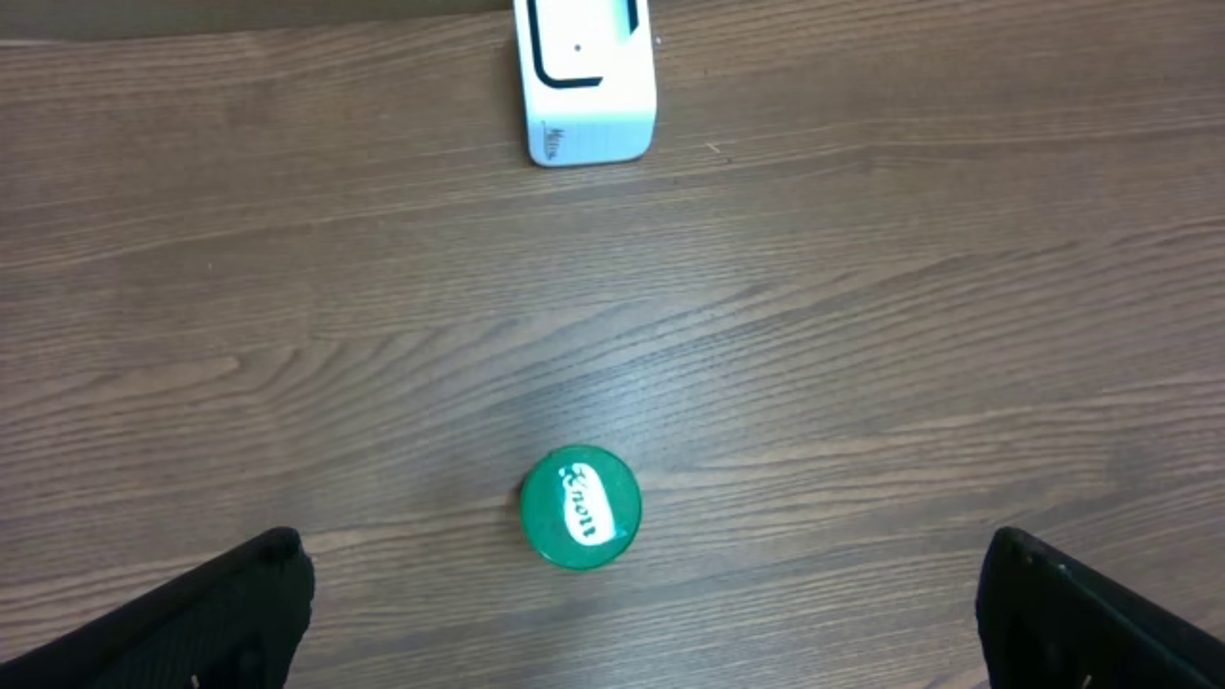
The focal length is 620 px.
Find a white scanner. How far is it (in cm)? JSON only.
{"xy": [584, 37], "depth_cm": 40.9}
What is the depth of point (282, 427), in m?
0.41
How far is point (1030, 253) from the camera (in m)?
0.49
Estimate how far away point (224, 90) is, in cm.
45.6
